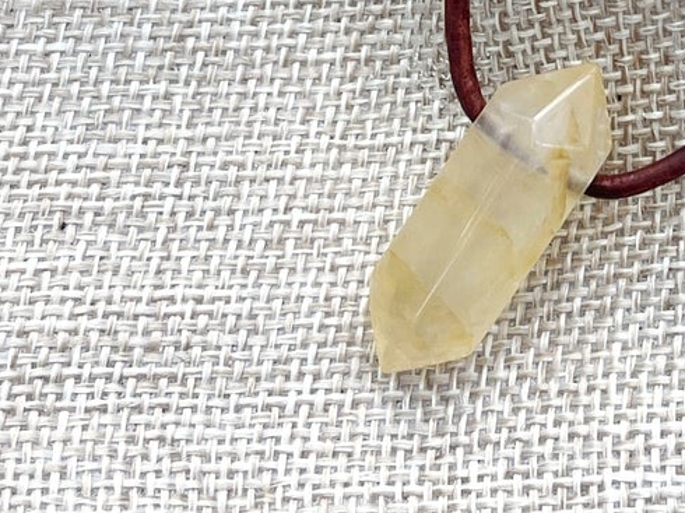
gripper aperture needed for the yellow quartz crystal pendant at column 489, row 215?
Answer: 1.0cm.
